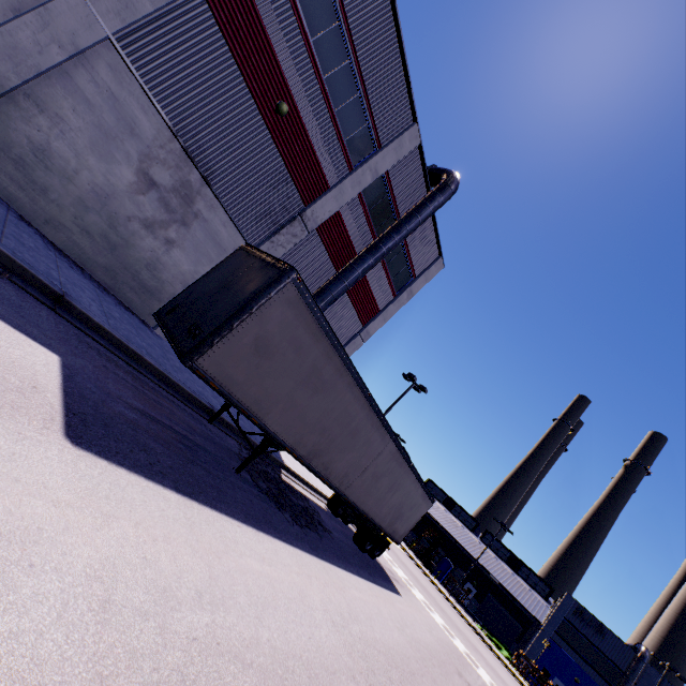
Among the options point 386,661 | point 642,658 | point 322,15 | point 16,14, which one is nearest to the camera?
point 386,661

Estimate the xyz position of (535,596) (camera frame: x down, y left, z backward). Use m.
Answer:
(33.95, -25.77, -45.94)

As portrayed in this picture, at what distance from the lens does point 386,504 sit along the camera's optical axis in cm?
1419

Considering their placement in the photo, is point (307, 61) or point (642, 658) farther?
point (642, 658)

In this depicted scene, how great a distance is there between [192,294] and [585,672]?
177 ft

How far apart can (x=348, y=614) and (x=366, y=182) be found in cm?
1580

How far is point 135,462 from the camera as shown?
4918mm

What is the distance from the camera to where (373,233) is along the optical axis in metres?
17.8

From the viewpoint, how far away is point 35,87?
873cm

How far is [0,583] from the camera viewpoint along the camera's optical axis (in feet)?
7.45

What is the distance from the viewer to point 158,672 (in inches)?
107

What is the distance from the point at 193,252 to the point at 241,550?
34.9 feet

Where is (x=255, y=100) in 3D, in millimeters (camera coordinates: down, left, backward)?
(-8405, 3024, -11875)

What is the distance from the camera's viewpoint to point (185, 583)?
380cm

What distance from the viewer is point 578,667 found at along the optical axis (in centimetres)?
3644

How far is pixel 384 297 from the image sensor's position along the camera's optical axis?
67.3 ft

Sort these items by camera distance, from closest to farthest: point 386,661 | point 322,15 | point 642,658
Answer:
point 386,661, point 322,15, point 642,658

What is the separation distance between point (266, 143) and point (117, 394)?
1062 centimetres

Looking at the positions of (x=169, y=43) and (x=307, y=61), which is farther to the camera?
(x=307, y=61)

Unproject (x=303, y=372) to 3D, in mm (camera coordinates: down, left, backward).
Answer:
(717, 952, -8344)

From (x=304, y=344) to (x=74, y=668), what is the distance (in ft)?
20.3

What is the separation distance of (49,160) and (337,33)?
10.6m
